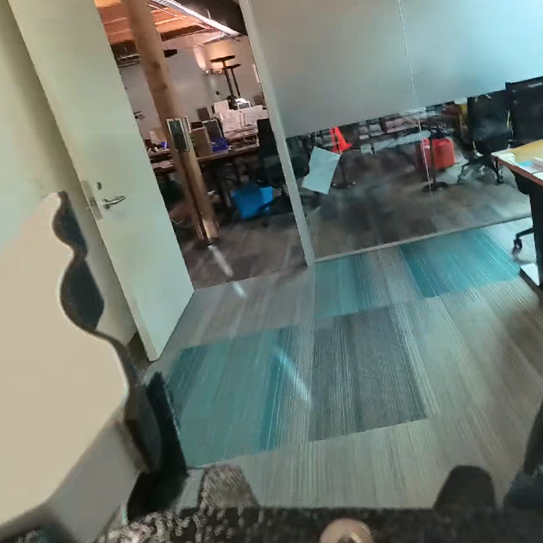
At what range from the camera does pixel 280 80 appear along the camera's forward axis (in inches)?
121.93

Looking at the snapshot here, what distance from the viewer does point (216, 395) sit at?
2356 mm

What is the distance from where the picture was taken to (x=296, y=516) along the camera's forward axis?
0.056 m

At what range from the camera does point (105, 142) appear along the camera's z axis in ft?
8.908

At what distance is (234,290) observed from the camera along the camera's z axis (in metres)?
3.488

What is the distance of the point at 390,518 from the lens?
5.4 centimetres

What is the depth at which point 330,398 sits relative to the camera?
206.0 cm

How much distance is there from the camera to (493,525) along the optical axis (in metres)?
0.052

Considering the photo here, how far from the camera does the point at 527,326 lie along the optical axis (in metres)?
2.068
